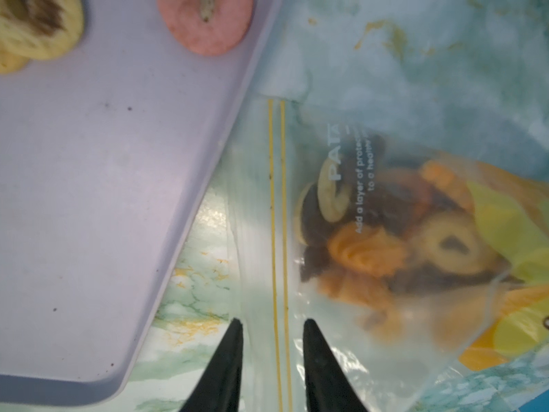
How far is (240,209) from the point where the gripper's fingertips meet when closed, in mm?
56

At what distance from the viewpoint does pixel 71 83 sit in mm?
85

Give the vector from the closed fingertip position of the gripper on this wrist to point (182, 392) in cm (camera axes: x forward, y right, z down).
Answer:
(9.5, -7.5, 9.6)

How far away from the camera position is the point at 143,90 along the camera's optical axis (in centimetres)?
9.0

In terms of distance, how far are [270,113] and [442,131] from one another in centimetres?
9.6

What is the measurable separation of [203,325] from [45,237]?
0.336ft

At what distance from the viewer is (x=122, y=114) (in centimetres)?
9.3

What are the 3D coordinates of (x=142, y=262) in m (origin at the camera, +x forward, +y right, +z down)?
(0.127, -0.074, 0.030)

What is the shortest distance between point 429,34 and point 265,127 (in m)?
0.08

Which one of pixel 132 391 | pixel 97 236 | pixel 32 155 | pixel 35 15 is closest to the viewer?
pixel 35 15

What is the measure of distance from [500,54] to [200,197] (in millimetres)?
160

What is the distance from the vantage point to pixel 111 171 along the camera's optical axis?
0.10 meters

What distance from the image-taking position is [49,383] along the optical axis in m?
0.15

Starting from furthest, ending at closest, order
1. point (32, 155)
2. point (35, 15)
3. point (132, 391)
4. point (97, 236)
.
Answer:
point (132, 391) → point (97, 236) → point (32, 155) → point (35, 15)

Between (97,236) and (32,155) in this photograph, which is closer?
(32,155)

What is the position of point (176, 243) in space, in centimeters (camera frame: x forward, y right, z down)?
(12.4, -5.3, 1.9)

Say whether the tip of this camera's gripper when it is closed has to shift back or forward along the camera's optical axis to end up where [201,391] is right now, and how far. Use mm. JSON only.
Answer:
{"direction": "back", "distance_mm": 35}

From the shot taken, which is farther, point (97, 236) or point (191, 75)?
point (97, 236)

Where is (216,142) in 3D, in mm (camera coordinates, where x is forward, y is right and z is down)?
(105, -27, -27)

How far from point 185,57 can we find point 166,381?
21.2 cm

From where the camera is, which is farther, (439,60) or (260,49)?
(439,60)

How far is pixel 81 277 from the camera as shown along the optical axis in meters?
0.12

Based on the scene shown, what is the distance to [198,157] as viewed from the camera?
0.349 ft

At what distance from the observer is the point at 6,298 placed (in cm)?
12.1

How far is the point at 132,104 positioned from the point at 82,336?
14.3cm

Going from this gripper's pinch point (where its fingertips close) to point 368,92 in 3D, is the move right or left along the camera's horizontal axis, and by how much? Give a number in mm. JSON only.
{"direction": "right", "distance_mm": 47}

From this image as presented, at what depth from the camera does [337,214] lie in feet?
0.39
